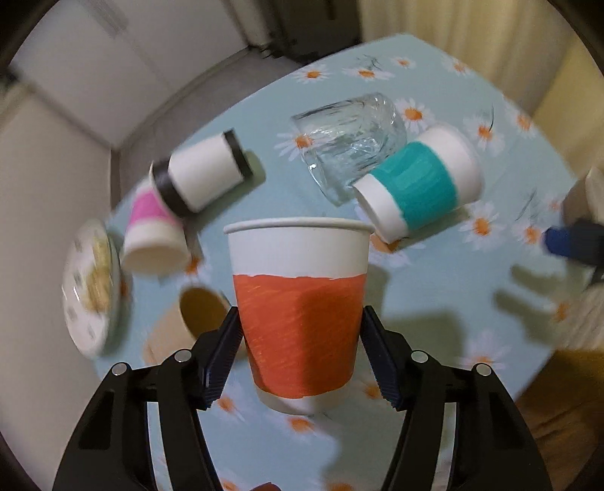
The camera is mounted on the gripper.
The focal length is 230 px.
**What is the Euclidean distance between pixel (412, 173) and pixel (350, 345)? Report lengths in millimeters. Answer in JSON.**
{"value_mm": 118}

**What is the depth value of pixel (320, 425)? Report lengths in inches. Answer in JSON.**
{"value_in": 6.6}

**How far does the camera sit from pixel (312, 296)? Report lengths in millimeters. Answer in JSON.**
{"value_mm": 88}

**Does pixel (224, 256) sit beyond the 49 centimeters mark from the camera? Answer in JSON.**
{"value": false}

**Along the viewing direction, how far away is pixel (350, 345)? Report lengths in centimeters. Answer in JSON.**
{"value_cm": 10.1}

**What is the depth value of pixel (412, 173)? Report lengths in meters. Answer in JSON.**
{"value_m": 0.141}

